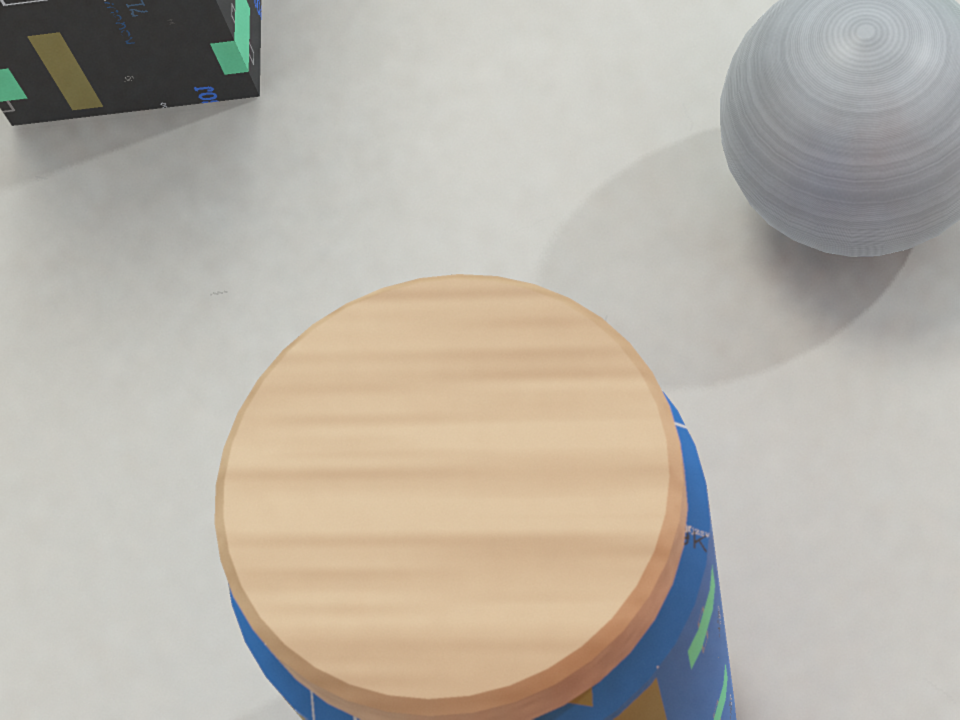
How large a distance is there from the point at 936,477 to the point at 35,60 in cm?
25.2

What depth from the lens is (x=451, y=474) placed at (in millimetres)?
301

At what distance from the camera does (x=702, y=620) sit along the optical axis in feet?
1.048

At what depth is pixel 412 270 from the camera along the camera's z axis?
496 mm

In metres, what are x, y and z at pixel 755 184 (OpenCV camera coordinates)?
(0.063, -0.040, 0.447)

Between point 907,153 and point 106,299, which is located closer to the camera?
point 907,153

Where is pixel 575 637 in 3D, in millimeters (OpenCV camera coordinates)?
(14, 41, 286)

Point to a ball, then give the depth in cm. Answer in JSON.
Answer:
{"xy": [848, 122], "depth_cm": 42.6}

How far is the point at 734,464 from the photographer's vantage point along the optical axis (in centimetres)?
46.0

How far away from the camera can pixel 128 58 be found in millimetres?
509

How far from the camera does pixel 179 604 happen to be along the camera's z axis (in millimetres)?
466

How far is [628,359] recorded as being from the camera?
1.001ft

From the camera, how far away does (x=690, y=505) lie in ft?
1.021

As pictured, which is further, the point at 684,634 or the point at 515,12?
the point at 515,12

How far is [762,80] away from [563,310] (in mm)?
147

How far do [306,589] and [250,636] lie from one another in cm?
2.3

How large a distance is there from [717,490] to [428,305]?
0.162 meters

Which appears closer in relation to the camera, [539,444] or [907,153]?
[539,444]
